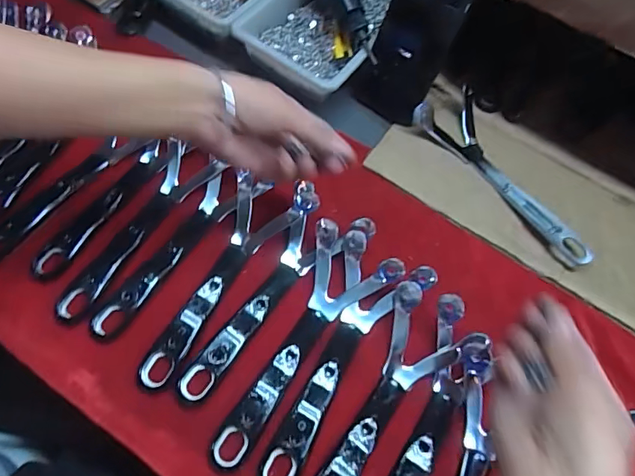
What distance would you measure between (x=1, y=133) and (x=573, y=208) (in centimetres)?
54.4

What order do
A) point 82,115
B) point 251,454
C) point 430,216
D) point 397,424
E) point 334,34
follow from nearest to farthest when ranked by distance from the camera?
point 82,115
point 251,454
point 397,424
point 430,216
point 334,34

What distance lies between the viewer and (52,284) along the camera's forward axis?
405mm

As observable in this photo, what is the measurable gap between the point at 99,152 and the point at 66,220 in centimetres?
8.2

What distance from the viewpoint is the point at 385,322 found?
43.7 centimetres

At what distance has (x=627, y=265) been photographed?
1.658ft

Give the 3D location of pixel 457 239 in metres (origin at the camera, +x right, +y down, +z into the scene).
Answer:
(0.141, 0.001, 0.496)

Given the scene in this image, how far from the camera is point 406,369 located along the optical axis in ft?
1.401

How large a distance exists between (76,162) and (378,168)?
1.049 ft

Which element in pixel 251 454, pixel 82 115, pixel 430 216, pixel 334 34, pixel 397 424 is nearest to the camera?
pixel 82 115

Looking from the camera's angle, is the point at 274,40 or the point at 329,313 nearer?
the point at 329,313

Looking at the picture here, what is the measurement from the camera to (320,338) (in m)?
0.427

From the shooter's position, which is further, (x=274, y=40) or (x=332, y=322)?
(x=274, y=40)

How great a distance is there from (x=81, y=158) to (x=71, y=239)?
0.095m

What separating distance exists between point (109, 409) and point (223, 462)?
10.3 cm

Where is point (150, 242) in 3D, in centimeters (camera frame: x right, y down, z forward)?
(-16.0, 0.5, 43.4)

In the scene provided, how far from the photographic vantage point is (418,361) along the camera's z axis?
16.84 inches

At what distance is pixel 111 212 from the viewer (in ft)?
1.434

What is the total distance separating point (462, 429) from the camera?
16.26 inches

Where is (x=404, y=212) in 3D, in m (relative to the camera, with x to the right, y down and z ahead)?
(0.089, -0.028, 0.496)

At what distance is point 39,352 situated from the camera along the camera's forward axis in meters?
0.390

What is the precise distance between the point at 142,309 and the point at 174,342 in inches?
1.68

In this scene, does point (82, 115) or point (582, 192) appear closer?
point (82, 115)
